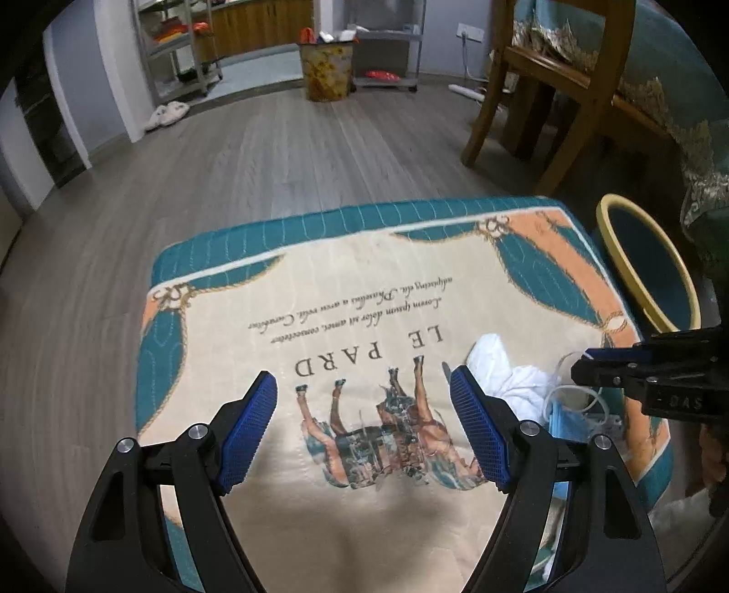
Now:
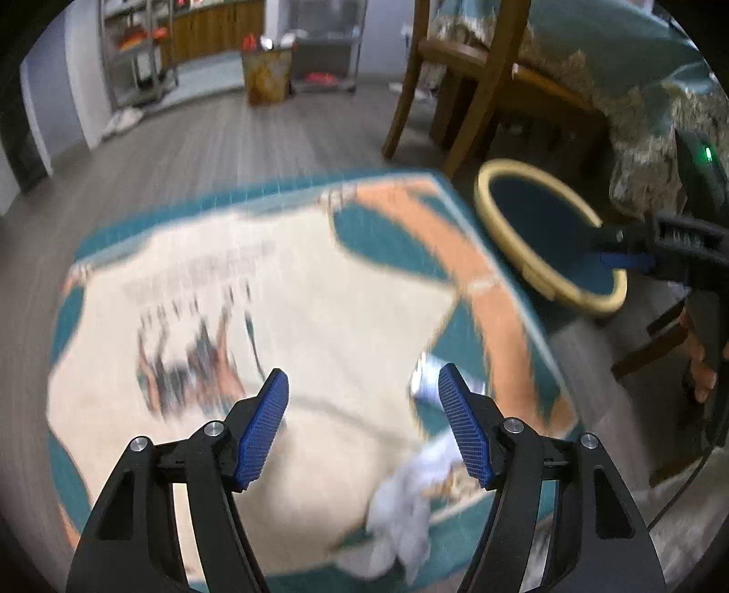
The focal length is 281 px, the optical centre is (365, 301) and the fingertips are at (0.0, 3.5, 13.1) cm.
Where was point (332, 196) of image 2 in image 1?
[489, 222]
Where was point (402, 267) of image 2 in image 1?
[562, 301]
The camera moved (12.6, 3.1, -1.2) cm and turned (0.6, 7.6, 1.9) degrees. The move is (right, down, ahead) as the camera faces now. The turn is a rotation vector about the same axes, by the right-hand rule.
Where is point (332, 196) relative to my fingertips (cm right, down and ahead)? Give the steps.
Match in image 1: (489, 222)
Lens distortion: too large to triangulate
Depth by eye ~ 29.5 cm
Right of the camera ~ -3.6 cm
Down from the camera ~ -11.6 cm
From the fingertips = (right, down, depth) - fingertips = (-3.6, -11.6, 29.5) - (0.0, 3.5, 13.1) = (-3.6, -15.1, 16.4) cm
Would the fingertips close on that exact spot? no
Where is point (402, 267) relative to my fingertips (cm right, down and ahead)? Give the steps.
Match in image 1: (562, 301)
Lens distortion: too large to triangulate
Depth by eye ~ 25.5 cm
Right of the camera = (x - centre x) * depth / focal length = (402 - 365) * 25.5 / 281 = 3.4 cm
Down from the camera = (y - centre y) * depth / focal length = (267 - 301) * 25.5 / 281 = -3.1 cm
From the fingertips = (right, down, depth) - fingertips = (3.4, -3.1, 25.5) - (0.0, 3.5, 13.1) = (3.4, -6.6, 12.4) cm
Would the fingertips close on that exact spot? no
